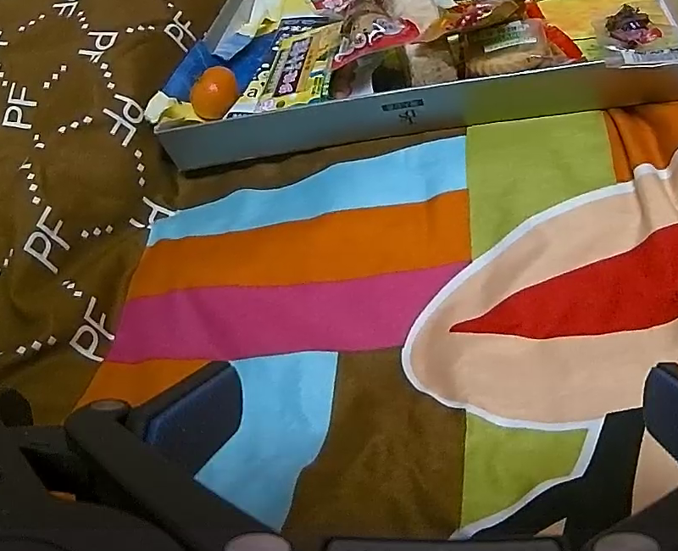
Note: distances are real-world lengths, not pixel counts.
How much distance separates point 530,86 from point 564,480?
0.208 m

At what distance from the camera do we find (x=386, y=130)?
355 mm

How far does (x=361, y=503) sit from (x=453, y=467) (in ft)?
0.120

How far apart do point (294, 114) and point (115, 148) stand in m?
0.120

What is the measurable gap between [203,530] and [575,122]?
0.313 m

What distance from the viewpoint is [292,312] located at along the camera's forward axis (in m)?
0.310

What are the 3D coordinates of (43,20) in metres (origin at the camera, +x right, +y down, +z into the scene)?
(-0.239, -0.188, 0.423)

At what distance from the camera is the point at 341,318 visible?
0.995 ft

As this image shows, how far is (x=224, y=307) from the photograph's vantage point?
0.321 m

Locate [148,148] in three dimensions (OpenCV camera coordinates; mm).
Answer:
(-127, -80, 393)

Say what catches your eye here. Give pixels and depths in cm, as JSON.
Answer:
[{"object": "small dark packet", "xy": [634, 28], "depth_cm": 30.9}, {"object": "orange", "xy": [214, 91], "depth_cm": 39.8}]

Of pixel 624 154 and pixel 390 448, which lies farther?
pixel 624 154

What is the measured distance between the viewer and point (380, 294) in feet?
1.004

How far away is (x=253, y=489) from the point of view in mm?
245

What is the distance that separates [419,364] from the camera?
28.1cm

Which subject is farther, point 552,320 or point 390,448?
point 552,320

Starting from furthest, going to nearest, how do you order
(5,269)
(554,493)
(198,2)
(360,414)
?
1. (198,2)
2. (5,269)
3. (360,414)
4. (554,493)

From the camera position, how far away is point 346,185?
0.346 meters
